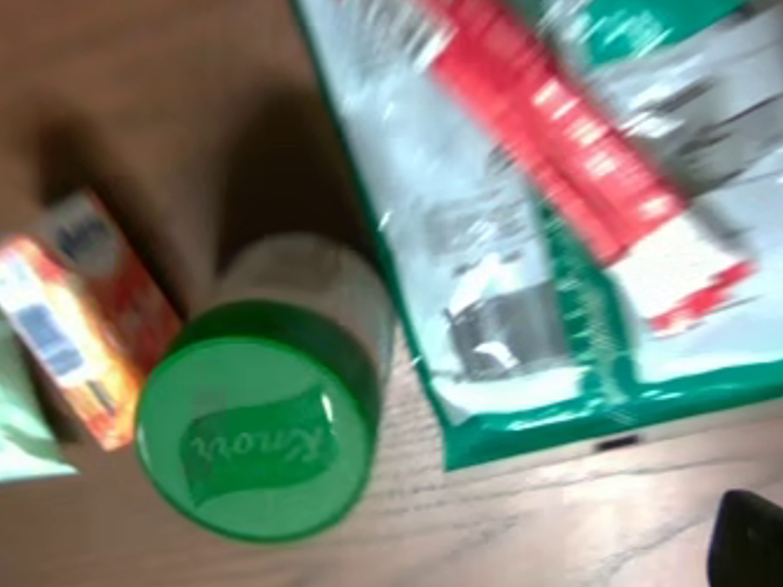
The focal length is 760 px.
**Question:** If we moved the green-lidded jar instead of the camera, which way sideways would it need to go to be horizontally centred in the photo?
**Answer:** right

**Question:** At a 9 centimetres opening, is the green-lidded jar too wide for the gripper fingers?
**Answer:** No.

